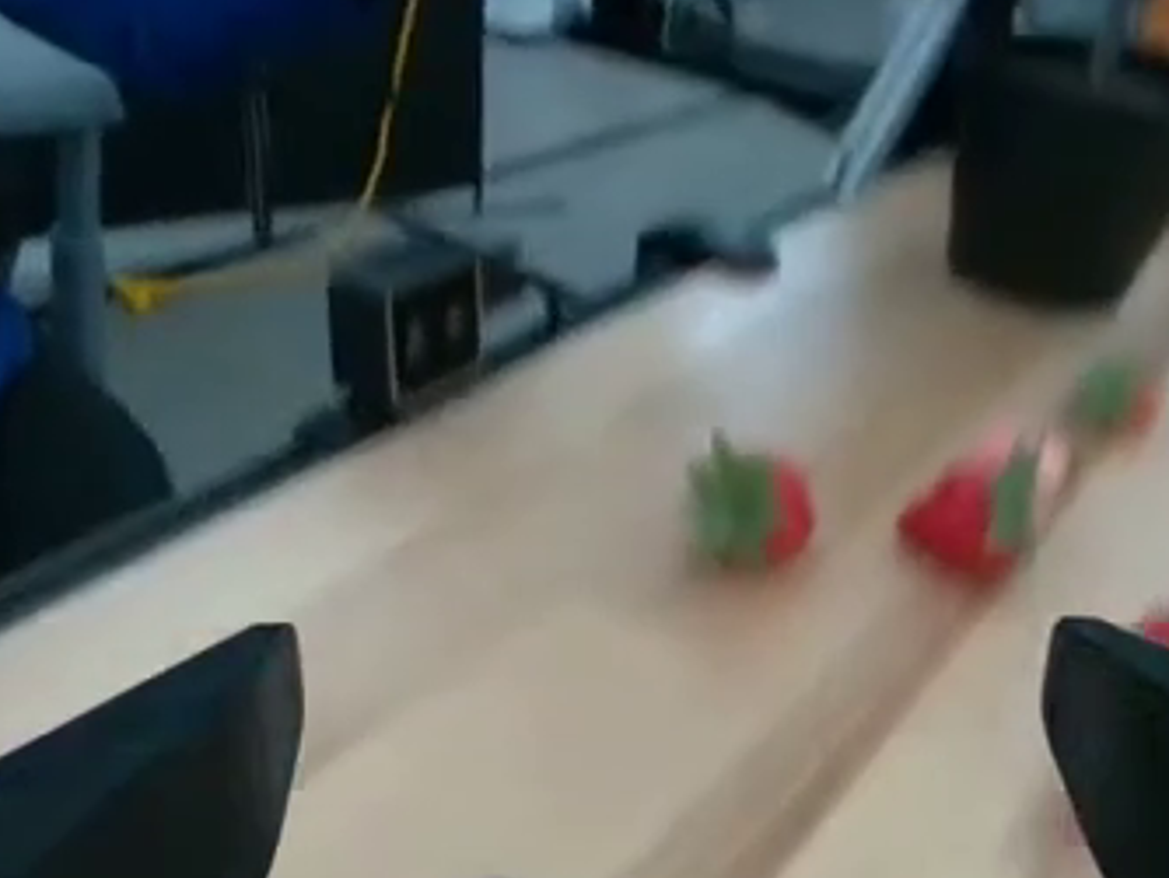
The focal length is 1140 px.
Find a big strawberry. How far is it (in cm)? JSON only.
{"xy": [971, 522], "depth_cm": 31.9}
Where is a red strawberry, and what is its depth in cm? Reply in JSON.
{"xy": [747, 487], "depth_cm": 31.3}
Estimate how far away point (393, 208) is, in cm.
271.4
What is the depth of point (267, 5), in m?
0.679
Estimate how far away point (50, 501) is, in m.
0.705
